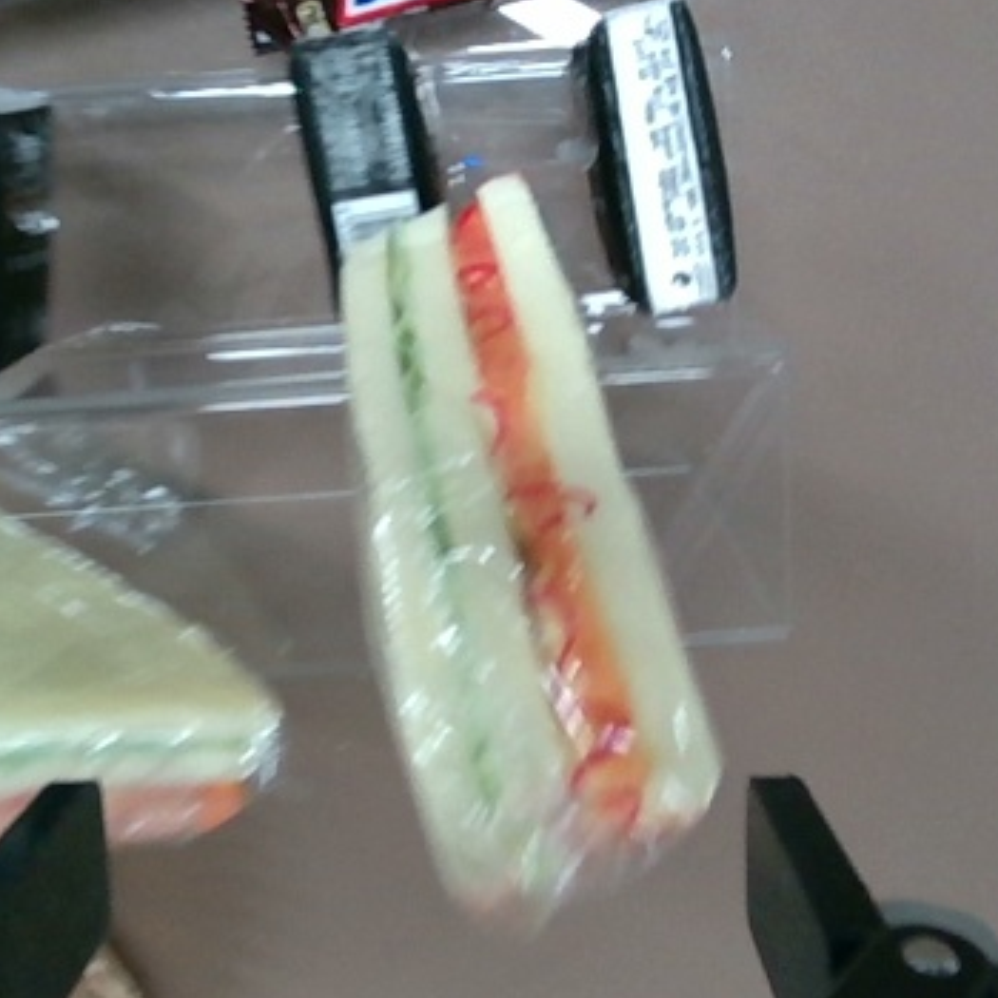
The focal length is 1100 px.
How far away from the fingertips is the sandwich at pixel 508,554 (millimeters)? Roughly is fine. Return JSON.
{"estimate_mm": 61}
